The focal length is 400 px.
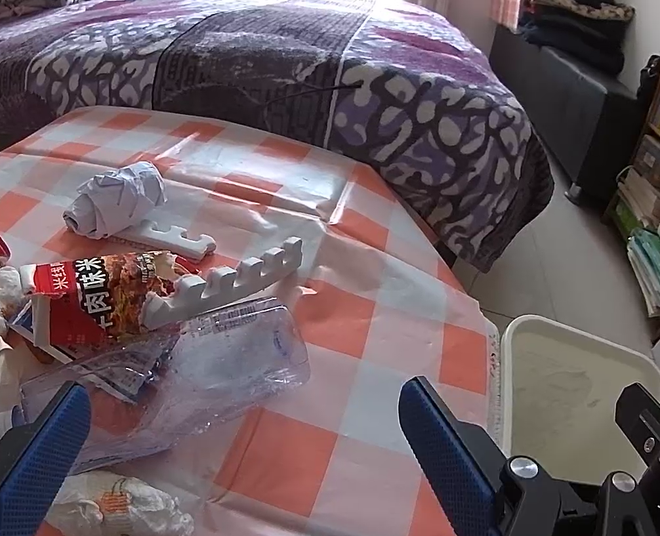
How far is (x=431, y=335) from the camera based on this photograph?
0.296m

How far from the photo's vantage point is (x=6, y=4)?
40.50 inches

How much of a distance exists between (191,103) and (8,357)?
0.440 meters

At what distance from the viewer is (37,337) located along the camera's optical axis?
0.570ft

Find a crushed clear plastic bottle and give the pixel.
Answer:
[214,360]

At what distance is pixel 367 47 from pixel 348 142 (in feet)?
0.692

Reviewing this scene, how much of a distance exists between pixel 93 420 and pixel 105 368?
0.112 ft

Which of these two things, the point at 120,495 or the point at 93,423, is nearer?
the point at 120,495

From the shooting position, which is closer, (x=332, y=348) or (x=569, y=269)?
(x=332, y=348)

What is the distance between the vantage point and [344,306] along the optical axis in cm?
30.1

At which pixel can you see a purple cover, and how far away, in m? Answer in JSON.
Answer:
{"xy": [254, 65], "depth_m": 0.495}

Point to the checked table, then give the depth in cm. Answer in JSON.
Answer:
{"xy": [319, 452], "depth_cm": 21.8}

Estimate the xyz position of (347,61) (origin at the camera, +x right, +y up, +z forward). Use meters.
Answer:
(0.035, 0.279, 0.501)

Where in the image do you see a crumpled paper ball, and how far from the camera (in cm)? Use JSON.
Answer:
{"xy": [119, 199], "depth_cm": 28.2}

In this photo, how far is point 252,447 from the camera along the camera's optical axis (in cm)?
21.2

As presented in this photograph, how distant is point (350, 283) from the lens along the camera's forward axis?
317 millimetres

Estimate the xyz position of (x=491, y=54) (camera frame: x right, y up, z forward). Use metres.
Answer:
(1.048, 1.272, 2.091)

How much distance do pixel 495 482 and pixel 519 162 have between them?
1.732ft

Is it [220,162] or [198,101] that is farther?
[198,101]

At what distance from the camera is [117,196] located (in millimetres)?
282

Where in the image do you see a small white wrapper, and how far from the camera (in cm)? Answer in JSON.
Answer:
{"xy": [119, 508], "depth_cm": 14.5}

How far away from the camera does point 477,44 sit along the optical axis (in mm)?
2098
